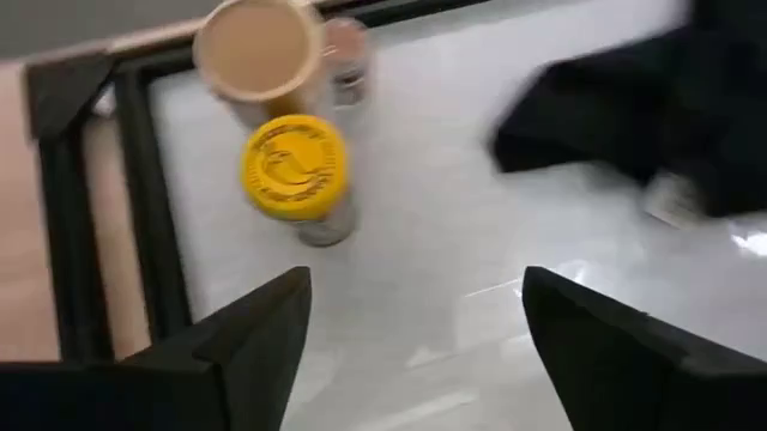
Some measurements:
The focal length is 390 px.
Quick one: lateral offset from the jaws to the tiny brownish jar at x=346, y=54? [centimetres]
Left 3.7 centimetres

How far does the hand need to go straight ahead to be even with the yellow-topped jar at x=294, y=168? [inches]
2.8 inches

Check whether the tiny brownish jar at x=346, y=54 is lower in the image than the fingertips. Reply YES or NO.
NO

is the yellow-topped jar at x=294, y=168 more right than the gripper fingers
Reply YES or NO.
NO

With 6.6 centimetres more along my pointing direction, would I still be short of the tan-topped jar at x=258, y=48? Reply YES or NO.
YES

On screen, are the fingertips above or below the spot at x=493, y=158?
Below

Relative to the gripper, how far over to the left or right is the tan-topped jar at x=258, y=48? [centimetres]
Left 7.2 centimetres

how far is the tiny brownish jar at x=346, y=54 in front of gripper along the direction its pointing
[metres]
0.178 metres

